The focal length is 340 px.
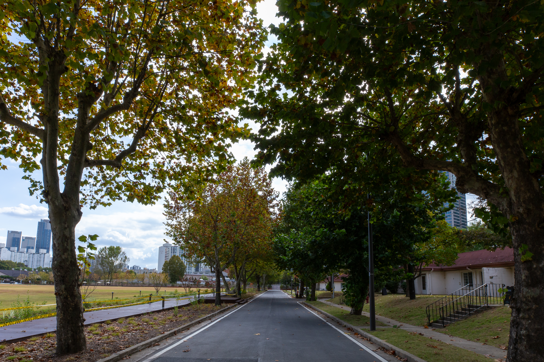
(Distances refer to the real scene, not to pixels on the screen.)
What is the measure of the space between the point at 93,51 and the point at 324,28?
6.60 metres

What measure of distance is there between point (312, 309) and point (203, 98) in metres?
20.5

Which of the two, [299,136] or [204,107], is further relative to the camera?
[204,107]

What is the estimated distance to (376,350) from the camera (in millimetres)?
9531

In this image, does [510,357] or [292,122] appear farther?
[292,122]

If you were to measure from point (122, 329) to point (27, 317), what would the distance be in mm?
5562

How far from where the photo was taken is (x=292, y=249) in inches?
744

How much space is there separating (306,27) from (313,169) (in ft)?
12.8

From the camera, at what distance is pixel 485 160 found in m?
9.34

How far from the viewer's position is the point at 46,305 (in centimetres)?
1916

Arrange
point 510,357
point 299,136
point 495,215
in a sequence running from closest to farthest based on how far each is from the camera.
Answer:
1. point 510,357
2. point 495,215
3. point 299,136

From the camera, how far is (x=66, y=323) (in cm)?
736

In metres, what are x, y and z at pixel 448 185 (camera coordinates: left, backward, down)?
(-5.22, -10.12, 0.13)

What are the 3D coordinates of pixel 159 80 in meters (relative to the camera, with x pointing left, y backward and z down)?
(3.37, -10.28, -3.03)

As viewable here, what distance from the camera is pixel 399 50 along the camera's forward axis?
19.9 feet

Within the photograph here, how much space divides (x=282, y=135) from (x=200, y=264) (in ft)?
143

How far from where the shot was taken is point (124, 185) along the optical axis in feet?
40.7

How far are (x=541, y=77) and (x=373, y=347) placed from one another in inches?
311

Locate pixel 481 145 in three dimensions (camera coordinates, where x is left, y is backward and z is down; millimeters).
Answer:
(-5636, -9227, -968)

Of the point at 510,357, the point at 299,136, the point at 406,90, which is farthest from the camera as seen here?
the point at 406,90

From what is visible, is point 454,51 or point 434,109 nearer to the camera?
point 454,51

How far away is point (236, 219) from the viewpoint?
23.9m

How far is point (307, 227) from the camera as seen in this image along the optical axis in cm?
1903
